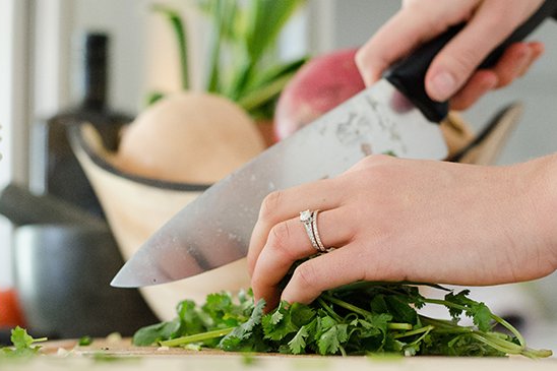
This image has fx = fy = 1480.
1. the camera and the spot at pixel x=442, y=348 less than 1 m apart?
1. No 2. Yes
2
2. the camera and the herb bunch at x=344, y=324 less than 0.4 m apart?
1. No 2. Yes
1
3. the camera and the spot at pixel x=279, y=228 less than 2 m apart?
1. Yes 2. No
1
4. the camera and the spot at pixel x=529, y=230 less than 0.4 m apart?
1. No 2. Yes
1
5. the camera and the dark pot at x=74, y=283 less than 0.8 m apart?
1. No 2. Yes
1
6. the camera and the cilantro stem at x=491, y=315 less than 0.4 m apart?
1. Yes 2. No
2
